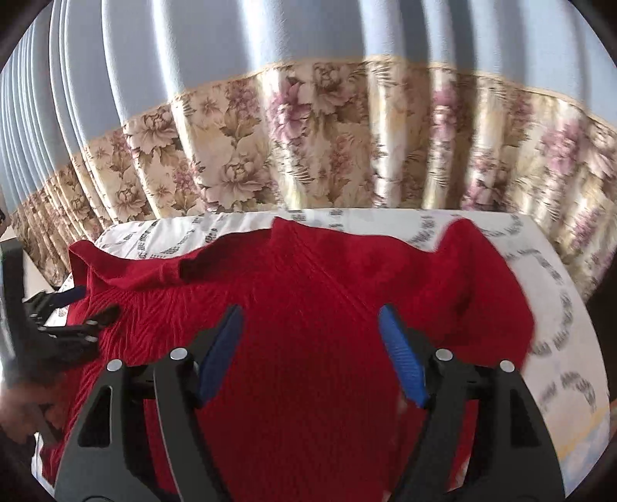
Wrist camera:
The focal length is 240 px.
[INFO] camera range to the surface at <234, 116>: 0.481 meters
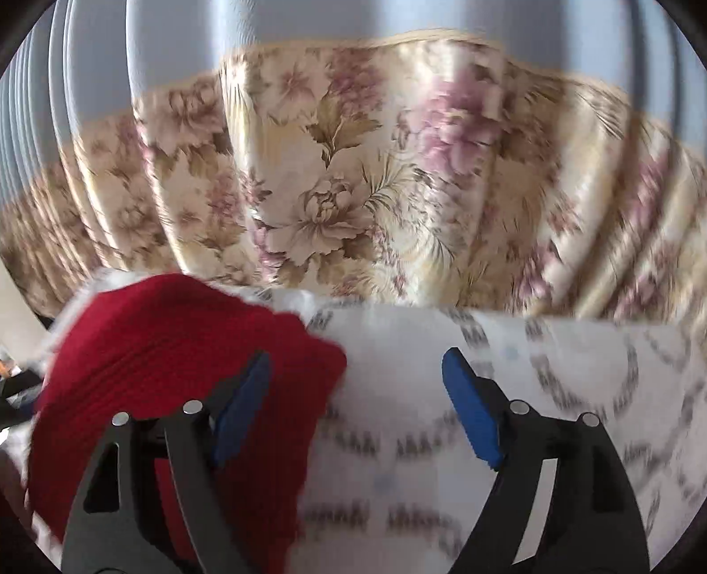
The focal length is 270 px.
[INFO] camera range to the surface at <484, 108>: 0.206 meters
